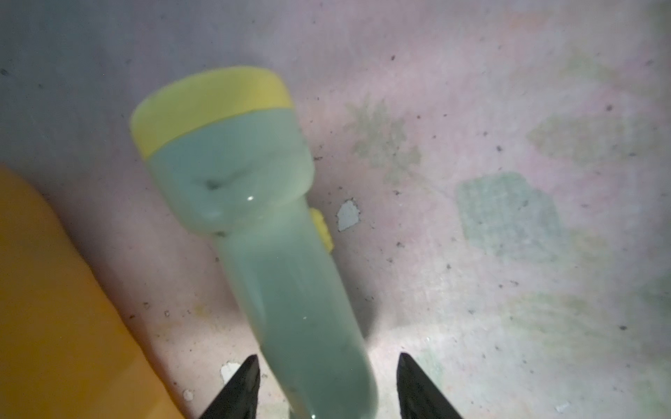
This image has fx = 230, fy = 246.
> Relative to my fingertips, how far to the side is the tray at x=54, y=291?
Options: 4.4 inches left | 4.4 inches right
4.4 inches left
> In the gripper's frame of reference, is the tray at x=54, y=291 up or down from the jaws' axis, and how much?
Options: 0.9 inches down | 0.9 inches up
0.9 inches up
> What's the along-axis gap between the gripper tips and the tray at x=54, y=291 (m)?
0.011 meters
